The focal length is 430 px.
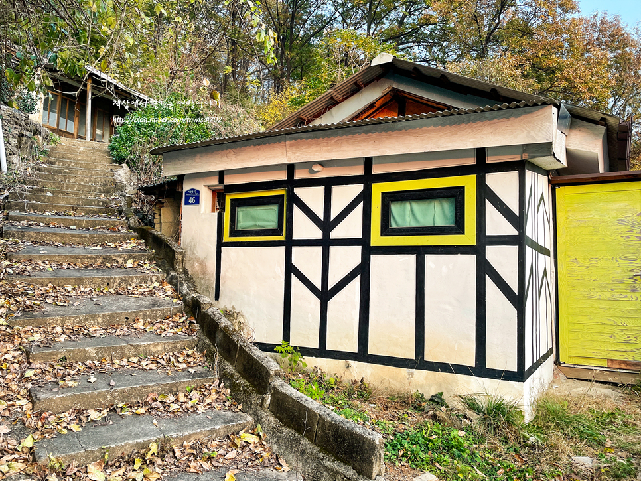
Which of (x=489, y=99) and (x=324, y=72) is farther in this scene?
(x=324, y=72)

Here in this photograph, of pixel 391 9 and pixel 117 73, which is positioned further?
pixel 391 9

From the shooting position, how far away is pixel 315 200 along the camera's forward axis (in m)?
6.12

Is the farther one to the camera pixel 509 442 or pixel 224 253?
pixel 224 253

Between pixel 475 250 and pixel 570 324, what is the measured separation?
230 centimetres

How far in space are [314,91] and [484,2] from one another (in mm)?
7405

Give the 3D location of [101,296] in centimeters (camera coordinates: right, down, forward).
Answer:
(-266, 69, 521)

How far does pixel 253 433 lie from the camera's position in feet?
12.3

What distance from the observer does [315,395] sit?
4.66 meters

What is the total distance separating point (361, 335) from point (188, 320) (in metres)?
2.20

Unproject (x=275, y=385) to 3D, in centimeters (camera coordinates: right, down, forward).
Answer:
(-40, 128, 379)

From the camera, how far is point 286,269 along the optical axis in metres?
6.27

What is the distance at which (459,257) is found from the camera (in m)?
5.14

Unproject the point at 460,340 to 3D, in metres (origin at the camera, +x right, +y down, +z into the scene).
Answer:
(1.65, 1.18, 5.06)

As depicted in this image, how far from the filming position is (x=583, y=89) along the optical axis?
14.6m

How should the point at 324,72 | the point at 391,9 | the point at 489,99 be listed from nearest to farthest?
the point at 489,99, the point at 324,72, the point at 391,9

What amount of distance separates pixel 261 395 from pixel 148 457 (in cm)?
105

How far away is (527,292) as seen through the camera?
16.2ft

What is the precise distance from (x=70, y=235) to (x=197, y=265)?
194cm

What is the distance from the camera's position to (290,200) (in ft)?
20.7

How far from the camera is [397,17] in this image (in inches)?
771

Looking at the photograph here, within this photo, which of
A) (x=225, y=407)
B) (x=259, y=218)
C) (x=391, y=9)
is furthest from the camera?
(x=391, y=9)

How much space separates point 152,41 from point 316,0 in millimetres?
17253
